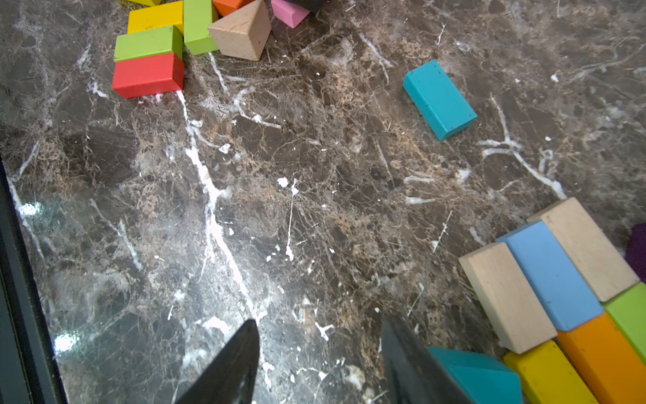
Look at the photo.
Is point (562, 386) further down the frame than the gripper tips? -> yep
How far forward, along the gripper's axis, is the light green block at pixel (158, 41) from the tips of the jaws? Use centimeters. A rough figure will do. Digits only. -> 20
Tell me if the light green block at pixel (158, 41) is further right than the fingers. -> nope
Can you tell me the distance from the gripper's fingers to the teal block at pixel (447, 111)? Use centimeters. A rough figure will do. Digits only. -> 18
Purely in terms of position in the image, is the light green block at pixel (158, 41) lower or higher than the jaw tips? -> higher
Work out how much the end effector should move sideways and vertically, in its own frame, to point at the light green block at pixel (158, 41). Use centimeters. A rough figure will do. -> 16 left and 12 up
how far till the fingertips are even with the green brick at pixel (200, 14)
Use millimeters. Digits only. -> 213
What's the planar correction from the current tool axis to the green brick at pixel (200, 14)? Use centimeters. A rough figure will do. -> 12 left and 14 up
